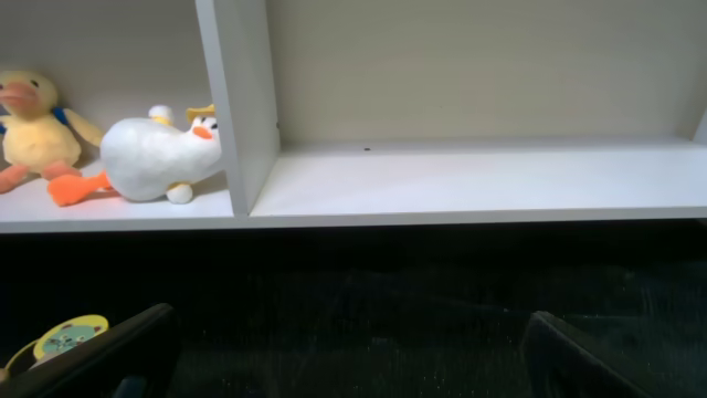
Input: With the camera's rightward direction counted as positive, is the sideways correction the gripper needs to line up with the yellow plush duck at (40, 144) negative or positive?
Output: negative
Input: Is the white plush duck at (158, 158)'s pixel column index in the image lower than the yellow plush duck at (40, 144)'s?
Output: no
Input: Suppose the arm on whichever side of the frame is closer handles the white plush duck at (158, 158). Is that the left-side arm?
Output: yes
